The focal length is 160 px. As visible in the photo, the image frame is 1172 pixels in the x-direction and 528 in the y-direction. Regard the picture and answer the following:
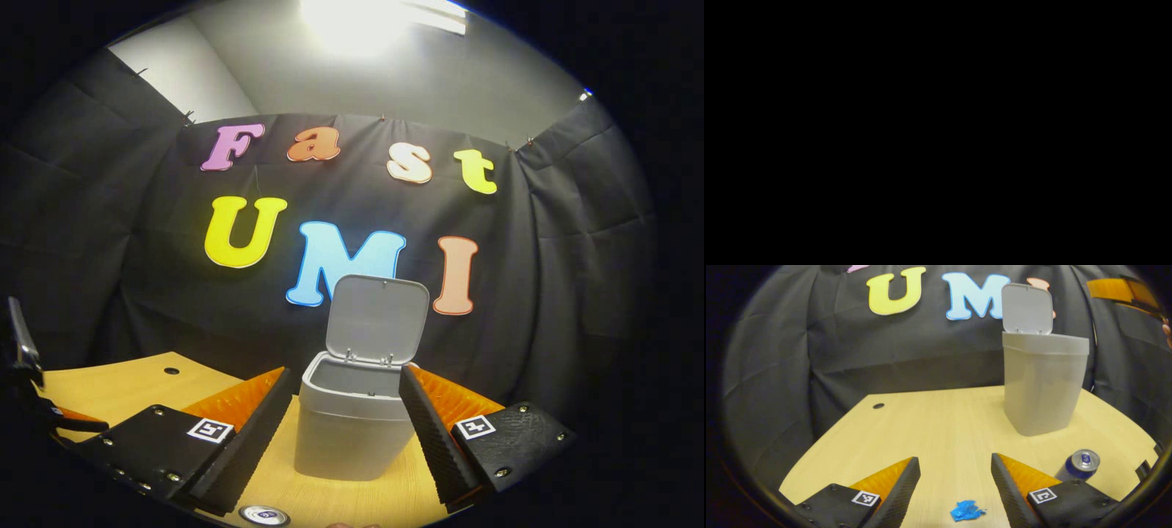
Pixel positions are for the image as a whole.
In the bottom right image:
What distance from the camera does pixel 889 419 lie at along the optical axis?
553 millimetres

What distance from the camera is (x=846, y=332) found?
2.464ft

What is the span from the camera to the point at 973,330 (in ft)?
2.389

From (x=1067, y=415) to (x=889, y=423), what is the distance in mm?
579

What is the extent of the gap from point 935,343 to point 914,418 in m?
0.465

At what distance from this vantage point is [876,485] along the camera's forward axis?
0.295 ft

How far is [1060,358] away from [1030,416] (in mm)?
181

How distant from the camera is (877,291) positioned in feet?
2.138

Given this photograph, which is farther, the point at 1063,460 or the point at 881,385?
the point at 881,385

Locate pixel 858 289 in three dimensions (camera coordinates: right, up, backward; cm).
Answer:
(-52.0, 72.8, -63.8)

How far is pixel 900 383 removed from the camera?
878 mm

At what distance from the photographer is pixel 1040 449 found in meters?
0.300

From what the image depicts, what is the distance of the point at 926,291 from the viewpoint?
657 mm

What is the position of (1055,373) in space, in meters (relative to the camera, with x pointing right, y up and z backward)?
(0.276, 0.061, -0.290)

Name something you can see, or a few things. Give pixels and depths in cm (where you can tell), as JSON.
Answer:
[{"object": "small blue crumpled paper", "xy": [966, 510]}, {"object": "grey desktop bin", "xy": [1041, 386], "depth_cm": 30.5}, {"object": "blue pop can", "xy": [1079, 464]}, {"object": "wooden table", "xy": [934, 425], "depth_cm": 49.0}]

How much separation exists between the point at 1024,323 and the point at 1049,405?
35.0cm

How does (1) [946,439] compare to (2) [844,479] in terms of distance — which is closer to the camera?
(2) [844,479]

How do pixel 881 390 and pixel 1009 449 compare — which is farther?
pixel 881 390
